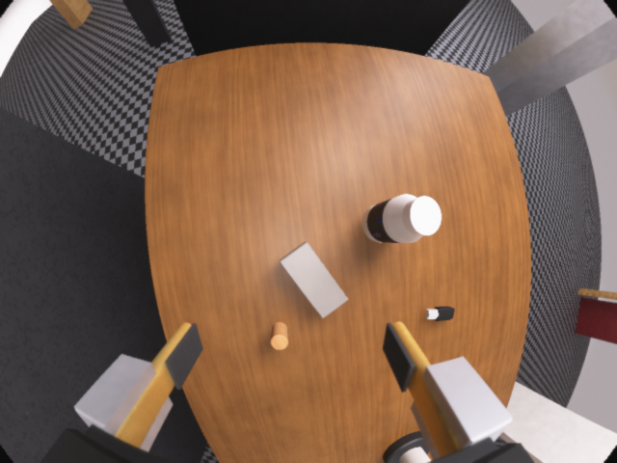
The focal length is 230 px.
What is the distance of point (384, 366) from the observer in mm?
251

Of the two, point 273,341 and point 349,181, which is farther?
point 349,181

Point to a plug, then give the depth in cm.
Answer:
(440, 313), 24.9 cm

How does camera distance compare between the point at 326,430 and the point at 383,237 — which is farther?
the point at 326,430

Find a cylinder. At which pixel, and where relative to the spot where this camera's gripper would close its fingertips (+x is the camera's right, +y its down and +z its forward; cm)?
(279, 336), offset (-1.7, 3.7, 8.5)

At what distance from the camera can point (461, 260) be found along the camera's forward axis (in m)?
0.267

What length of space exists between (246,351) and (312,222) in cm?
16.4

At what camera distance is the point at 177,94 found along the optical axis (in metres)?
0.233

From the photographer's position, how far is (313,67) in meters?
0.254

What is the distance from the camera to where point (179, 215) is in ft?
0.757

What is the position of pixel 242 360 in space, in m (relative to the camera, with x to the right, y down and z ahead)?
(-0.076, 0.148, 0.233)

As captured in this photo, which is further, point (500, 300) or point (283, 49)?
point (500, 300)

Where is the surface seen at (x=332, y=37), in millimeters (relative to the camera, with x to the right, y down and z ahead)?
(57, -469, 424)

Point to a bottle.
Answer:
(402, 219)

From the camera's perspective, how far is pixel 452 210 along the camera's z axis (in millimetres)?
267

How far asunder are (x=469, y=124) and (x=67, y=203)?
2.618 feet

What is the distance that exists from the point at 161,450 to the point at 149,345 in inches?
14.25

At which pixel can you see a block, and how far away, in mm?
[313, 280], 218 mm

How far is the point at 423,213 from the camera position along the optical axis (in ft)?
0.535

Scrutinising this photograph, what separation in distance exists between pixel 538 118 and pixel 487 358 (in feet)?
8.071

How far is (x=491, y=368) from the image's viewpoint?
273mm
